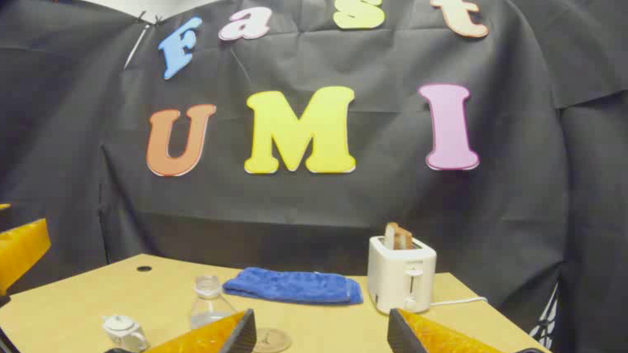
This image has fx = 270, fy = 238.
<question>Compute the norm of the vector from the blue cloth at 295,286 to the white toaster at 401,273.</question>
<answer>about 283 mm</answer>
<question>Relative to the camera, is the round coaster at 271,341 farther off than the blue cloth at 295,286?</question>
<answer>no</answer>
<question>What's the distance to the white toaster at 401,273 from the camera position?</question>
<answer>about 471 mm</answer>
<question>How far is pixel 539,284 from me, looking through this camera?</question>
<answer>about 539 mm</answer>
<question>Pixel 103,226 — depth?</question>
<answer>about 927 mm</answer>
<question>Can you tell me which is farther away, pixel 467,346 or pixel 405,31?</question>
<answer>pixel 405,31</answer>
<question>Find the distance between pixel 337,88 and the camera.</question>
<answer>about 816 mm</answer>
<question>How far away does pixel 340,226 sit from the point where this was shot?</question>
<answer>about 752 mm</answer>
